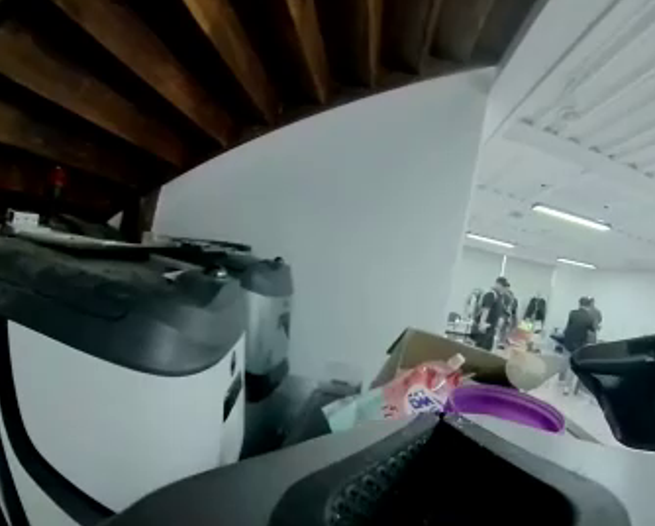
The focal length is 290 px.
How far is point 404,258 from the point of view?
1.57m

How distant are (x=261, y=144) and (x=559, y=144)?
7.683ft

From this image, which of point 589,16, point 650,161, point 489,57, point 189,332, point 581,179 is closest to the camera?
point 189,332

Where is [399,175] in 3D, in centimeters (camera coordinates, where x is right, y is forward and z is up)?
(36.8, 155.0, 48.0)

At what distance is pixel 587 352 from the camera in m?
0.22

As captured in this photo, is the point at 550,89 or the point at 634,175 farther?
the point at 634,175

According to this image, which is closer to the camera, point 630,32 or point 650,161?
point 630,32

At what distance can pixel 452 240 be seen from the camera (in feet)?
5.04

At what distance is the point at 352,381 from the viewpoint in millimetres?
1212

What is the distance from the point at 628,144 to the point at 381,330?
2540 mm

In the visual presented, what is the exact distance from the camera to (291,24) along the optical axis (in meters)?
0.96

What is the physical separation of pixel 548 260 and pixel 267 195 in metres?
4.51

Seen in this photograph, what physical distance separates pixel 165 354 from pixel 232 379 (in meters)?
0.23

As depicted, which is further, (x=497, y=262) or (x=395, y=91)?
(x=497, y=262)

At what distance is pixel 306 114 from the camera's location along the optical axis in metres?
1.57

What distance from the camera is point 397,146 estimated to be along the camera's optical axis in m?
1.54

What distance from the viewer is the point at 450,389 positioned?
52.3 cm

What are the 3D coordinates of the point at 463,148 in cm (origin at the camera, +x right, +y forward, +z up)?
(73.9, 150.2, 67.5)

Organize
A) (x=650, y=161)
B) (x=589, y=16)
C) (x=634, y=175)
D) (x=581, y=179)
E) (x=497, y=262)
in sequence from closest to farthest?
(x=589, y=16) → (x=650, y=161) → (x=634, y=175) → (x=581, y=179) → (x=497, y=262)

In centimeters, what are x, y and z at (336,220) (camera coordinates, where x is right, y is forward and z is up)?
(4.2, 160.2, 22.3)

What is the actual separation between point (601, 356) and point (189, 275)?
62.1 centimetres

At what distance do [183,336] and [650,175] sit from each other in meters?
3.60

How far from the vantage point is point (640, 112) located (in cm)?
115.4
